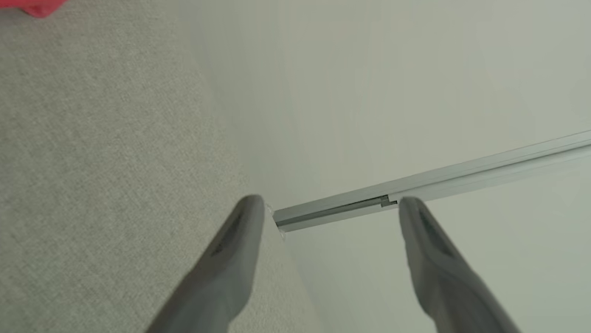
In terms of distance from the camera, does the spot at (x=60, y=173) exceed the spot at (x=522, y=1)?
No
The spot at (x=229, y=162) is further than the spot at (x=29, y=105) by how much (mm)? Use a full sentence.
The offset in depth of the spot at (x=229, y=162) relative to the spot at (x=29, y=105) is 197 mm.
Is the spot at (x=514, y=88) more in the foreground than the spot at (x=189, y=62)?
No
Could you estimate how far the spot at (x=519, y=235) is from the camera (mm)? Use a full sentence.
The estimated depth of the spot at (x=519, y=235) from the camera is 710 mm.
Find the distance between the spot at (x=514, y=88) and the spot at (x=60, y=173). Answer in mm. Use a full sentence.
A straight line from the spot at (x=514, y=88) to the spot at (x=60, y=173) would be 668 mm long.
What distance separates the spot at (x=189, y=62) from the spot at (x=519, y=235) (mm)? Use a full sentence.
distance from the spot at (x=189, y=62) to the spot at (x=519, y=235) is roughly 715 mm
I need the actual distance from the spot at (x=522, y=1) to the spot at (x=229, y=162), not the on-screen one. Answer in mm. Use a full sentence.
The spot at (x=522, y=1) and the spot at (x=229, y=162) sit about 538 mm from each other.
